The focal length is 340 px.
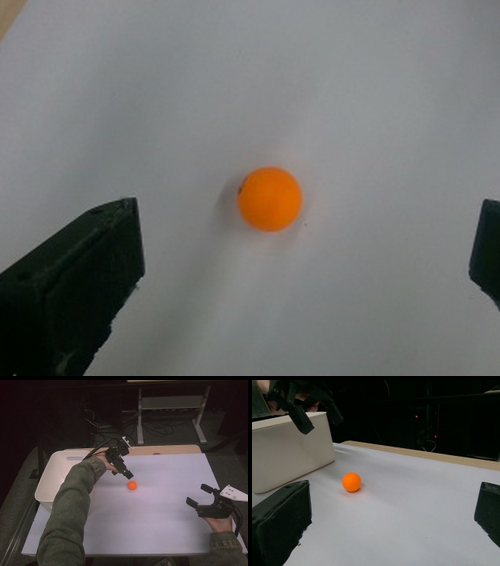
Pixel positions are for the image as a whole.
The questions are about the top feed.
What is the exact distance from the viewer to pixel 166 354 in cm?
22.7

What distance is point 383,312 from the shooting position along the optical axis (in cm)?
22.6

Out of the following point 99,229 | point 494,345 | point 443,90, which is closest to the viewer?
point 99,229

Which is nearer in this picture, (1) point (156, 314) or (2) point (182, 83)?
(1) point (156, 314)

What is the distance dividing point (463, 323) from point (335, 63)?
208mm

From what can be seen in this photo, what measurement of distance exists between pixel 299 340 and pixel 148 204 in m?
0.139

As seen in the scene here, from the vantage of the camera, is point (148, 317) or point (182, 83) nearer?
point (148, 317)

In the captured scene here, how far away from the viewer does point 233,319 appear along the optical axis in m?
0.229

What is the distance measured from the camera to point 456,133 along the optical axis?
9.53 inches

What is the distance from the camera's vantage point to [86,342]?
69 mm

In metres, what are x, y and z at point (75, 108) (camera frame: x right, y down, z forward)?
(-0.125, -0.057, 0.254)

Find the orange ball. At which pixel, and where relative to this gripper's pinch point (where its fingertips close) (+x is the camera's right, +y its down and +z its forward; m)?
(269, 199), offset (-0.007, -0.001, 0.087)

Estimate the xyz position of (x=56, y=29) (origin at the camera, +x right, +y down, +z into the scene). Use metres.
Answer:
(-0.143, -0.119, 0.264)

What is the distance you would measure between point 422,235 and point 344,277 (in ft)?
0.210

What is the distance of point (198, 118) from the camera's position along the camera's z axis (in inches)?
9.87

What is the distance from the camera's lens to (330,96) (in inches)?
9.84

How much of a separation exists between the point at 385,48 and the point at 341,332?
21.3cm

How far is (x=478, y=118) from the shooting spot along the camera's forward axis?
0.243 metres
